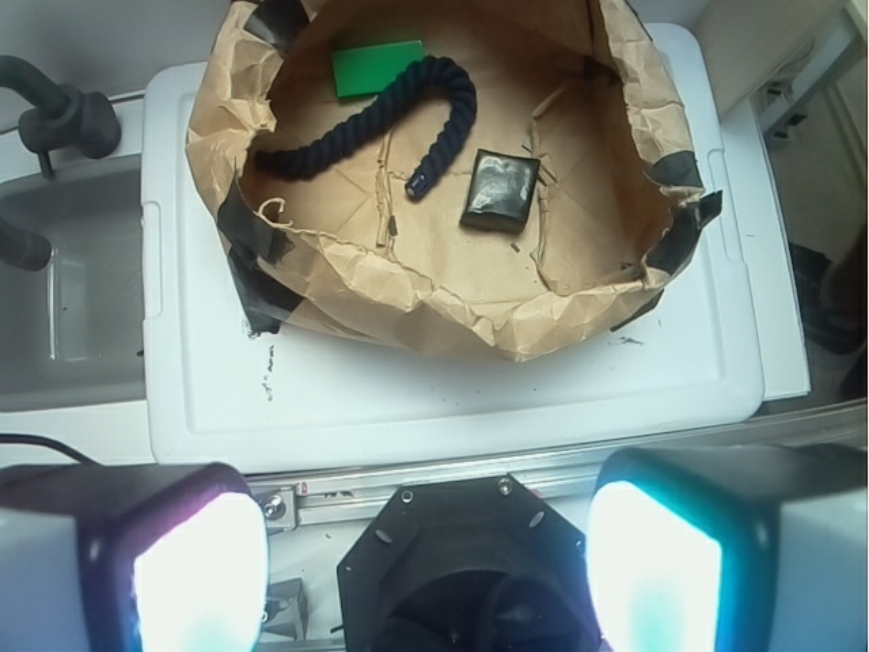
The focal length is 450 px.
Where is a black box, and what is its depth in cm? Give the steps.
Pixel: (500, 188)
Edges: (491, 231), (508, 155)
Size in pixels = √((508 − 491)² + (231 − 155)²) = 78 px
Actual size ≈ 5.0 cm
Distance from the camera = focal length × actual size / size in pixels = 450 × 5.0 / 78 = 28.8 cm
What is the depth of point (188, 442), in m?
0.295
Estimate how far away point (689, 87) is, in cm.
30.4
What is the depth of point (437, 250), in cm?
30.2
